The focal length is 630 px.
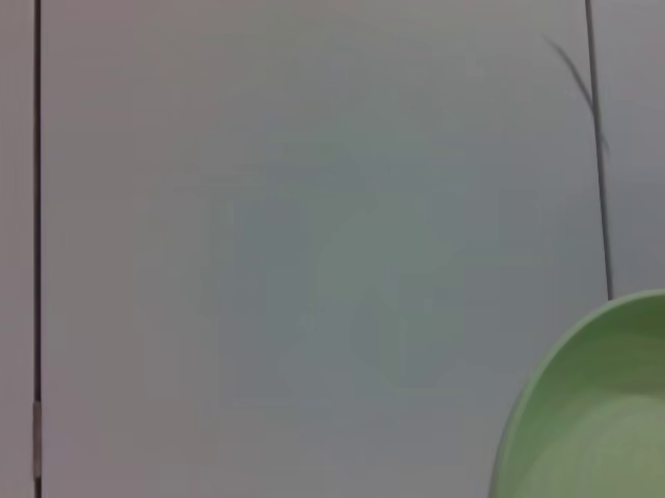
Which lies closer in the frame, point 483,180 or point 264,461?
point 264,461

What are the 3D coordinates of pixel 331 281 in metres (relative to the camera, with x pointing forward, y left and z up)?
(0.442, -0.004, -0.021)

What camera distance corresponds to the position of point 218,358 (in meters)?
0.418

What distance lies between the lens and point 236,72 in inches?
17.24

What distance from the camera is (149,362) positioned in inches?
16.05

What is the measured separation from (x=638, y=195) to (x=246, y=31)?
13.04 inches

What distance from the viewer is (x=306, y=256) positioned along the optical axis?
438mm

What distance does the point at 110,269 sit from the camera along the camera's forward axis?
0.407 m

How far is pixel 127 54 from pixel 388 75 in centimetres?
18.2

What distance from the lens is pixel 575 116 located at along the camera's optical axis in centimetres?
50.4

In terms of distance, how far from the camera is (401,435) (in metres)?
0.445

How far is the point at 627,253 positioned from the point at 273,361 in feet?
0.961

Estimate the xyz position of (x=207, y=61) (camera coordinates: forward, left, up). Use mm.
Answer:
(434, 81, 130)

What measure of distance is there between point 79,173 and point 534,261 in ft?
1.082

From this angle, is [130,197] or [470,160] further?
[470,160]

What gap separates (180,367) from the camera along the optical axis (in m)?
0.412

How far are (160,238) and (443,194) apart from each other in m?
0.205

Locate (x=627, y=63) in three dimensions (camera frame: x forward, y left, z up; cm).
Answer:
(52.0, -24.5, 15.3)

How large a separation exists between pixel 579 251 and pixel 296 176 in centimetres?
22.9

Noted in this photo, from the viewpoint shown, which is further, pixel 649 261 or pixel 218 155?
pixel 649 261

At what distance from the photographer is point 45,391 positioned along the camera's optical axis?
0.393 meters
